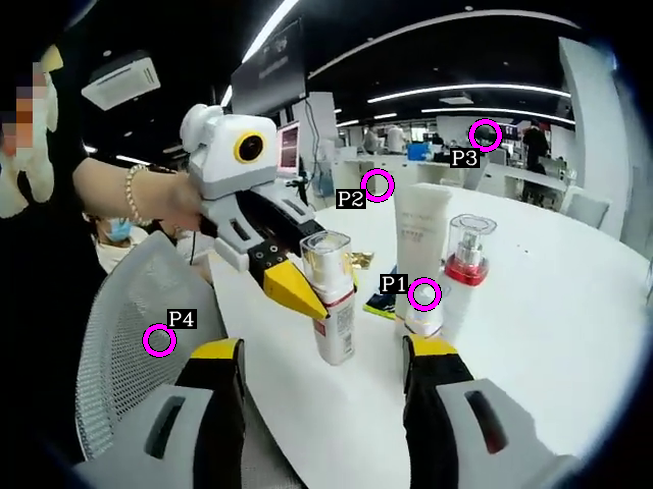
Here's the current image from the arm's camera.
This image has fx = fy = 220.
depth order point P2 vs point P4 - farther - Point P2.
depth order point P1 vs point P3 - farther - Point P3.
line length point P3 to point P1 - 223 inches.
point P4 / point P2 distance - 129 inches.
